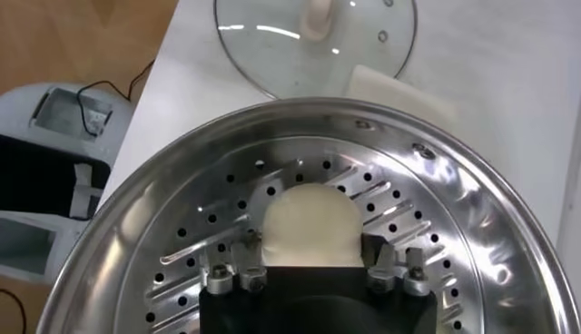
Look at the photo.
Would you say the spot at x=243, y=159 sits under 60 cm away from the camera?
yep
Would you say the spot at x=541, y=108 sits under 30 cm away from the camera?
nope
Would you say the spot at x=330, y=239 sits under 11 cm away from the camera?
nope
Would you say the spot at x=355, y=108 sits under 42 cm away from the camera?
yep
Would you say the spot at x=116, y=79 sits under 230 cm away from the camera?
yep
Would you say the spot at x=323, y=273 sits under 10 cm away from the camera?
nope
